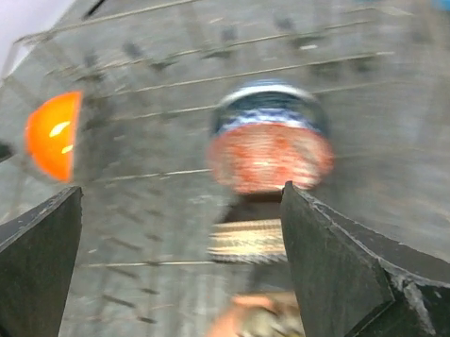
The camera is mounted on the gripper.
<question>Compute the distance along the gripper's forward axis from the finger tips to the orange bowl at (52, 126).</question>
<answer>Roughly 236 millimeters ahead of the tips.</answer>
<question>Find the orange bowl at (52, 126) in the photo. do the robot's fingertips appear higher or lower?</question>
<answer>In the photo, the robot's fingertips appear lower than the orange bowl at (52, 126).</answer>
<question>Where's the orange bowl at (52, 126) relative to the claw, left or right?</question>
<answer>Left, as far as I can tell.</answer>
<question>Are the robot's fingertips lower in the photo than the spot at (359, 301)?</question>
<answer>No.</answer>
